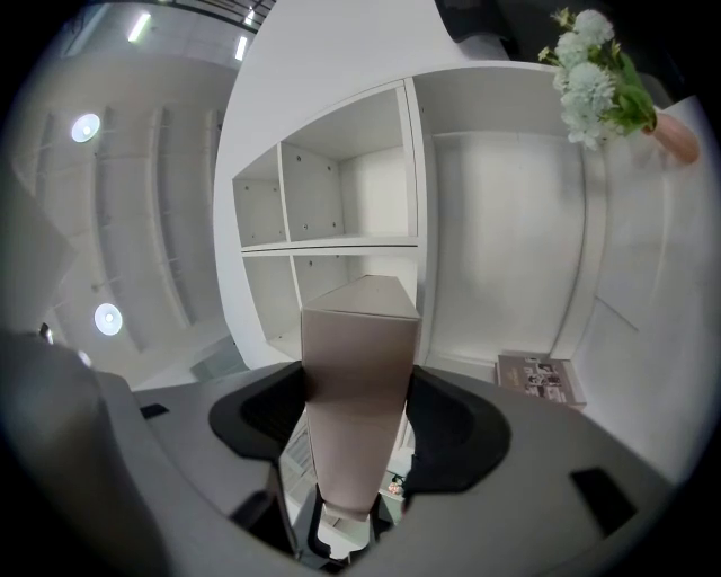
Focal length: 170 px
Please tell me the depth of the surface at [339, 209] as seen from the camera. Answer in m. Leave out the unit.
0.564
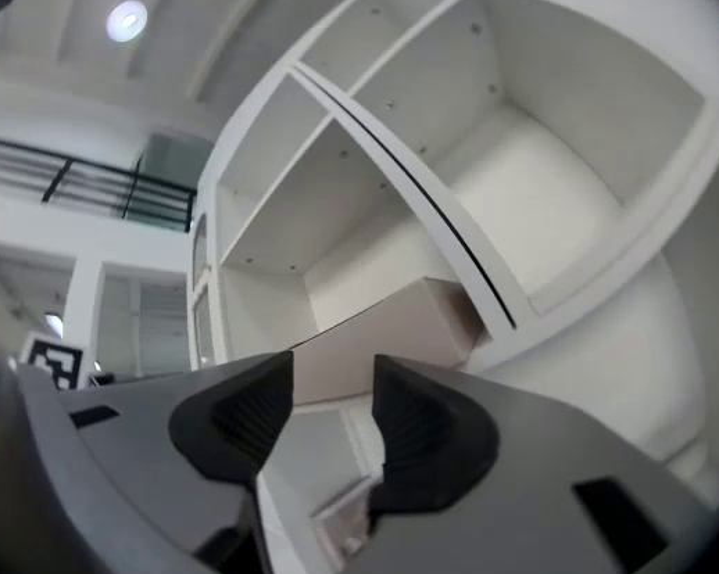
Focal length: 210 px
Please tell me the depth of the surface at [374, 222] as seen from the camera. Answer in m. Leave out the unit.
0.479
